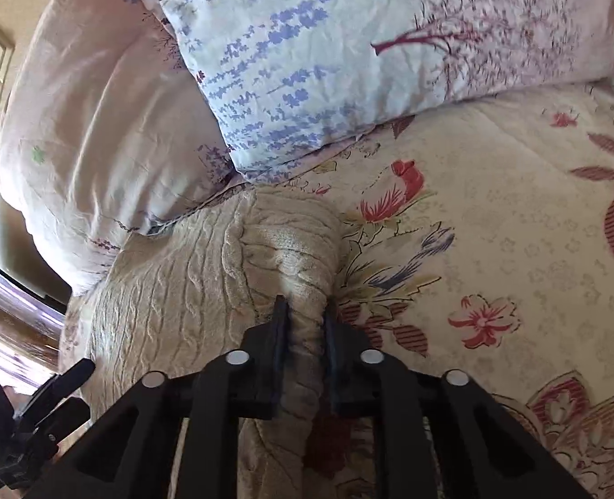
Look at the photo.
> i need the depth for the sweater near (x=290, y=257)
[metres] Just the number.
0.134
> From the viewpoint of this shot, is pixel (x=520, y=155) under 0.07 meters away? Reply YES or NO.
NO
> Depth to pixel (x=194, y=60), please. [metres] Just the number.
0.164
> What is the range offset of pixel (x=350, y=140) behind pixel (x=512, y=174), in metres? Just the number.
0.082
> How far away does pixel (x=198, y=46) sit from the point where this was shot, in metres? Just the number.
0.153
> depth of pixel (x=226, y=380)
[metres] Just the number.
0.067
